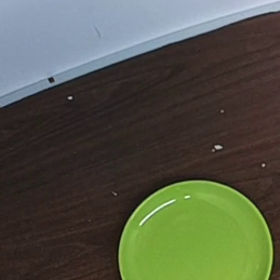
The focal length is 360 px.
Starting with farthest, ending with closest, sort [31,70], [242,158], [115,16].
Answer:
[31,70] > [115,16] > [242,158]

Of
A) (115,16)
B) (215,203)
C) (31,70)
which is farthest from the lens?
(31,70)

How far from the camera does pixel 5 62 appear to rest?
1.644ft

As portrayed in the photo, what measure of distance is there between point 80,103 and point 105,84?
4.2 centimetres

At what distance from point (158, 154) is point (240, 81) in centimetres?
13.8

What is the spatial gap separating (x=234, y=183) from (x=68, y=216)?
0.191m

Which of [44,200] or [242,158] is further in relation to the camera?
[44,200]

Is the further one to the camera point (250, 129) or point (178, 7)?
point (178, 7)

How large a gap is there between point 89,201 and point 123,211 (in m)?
0.044

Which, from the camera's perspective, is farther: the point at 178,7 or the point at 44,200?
the point at 178,7

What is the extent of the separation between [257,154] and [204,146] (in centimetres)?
6.1

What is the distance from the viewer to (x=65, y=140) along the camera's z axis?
0.464 metres

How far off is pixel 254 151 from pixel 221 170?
0.141 feet

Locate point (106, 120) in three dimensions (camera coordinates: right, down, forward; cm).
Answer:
(-4.3, -2.4, 46.2)

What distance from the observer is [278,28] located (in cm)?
46.4

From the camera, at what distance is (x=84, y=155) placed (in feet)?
1.462

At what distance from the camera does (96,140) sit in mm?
451

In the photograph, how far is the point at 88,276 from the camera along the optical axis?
373 millimetres

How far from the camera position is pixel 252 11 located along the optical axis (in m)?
0.490

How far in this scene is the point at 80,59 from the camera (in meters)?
0.529

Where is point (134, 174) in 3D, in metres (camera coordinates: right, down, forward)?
(-0.006, 0.039, 0.415)

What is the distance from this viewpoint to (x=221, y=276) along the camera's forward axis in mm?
331

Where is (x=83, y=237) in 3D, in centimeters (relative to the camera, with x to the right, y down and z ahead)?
(-6.4, 10.8, 39.5)
